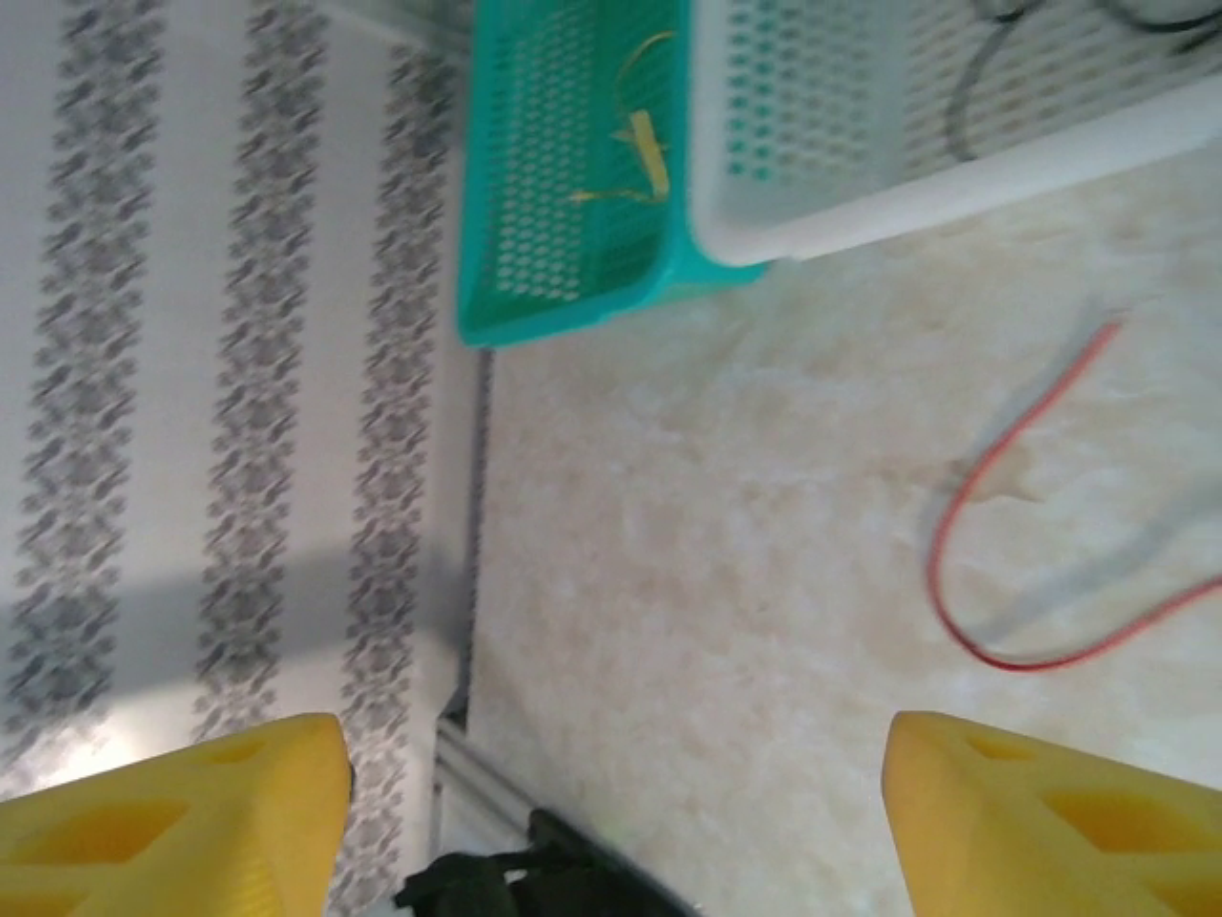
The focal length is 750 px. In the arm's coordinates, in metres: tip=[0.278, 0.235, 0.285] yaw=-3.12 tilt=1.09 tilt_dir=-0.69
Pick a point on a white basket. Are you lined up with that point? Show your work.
White basket: at (821, 96)
Going straight down, the gripper lands: right of the picture
Error right in the picture ≈ -0.137 m
Error up in the picture ≈ 0.261 m
Picture right, in the arm's axes = (cos(yaw), sin(yaw)) = (cos(-3.12), sin(-3.12)) = (-1.000, -0.022)
Picture up, in the arm's axes = (-sin(yaw), cos(yaw)) = (0.022, -1.000)
Move = error right × picture right + error up × picture up = -0.137 × (-1.000, -0.022) + 0.261 × (0.022, -1.000) = (0.143, -0.258) m
New position = tip + move = (0.278, 0.235) + (0.143, -0.258) = (0.421, -0.023) m
Length of the move = √(0.143² + (-0.258)²) = 0.295 m
Lined up (within 0.02 m)? 0.295 ≥ 0.02, so no
